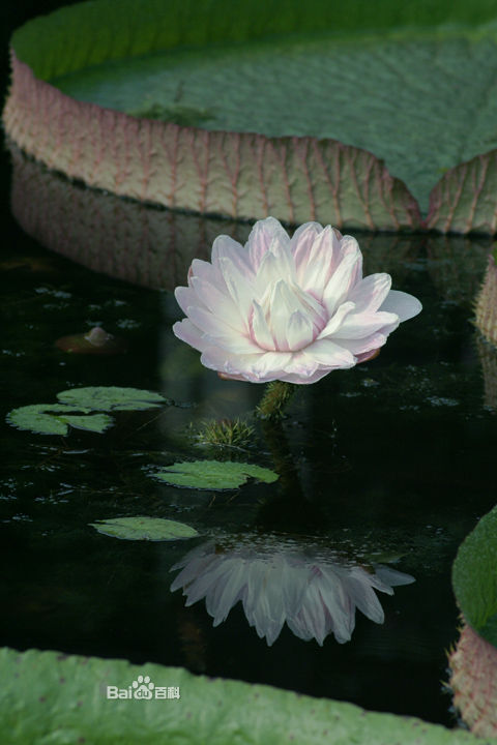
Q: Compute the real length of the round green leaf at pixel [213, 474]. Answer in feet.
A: Approx. 0.4 feet.
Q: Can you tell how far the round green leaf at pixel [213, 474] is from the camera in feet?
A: Approx. 5.7 feet.
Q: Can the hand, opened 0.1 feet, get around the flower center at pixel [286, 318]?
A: No.
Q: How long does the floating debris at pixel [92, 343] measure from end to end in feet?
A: Approx. 0.3 feet.
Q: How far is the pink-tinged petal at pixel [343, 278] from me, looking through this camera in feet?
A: Approx. 5.6 feet.
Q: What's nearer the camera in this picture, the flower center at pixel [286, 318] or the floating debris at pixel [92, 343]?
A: The flower center.
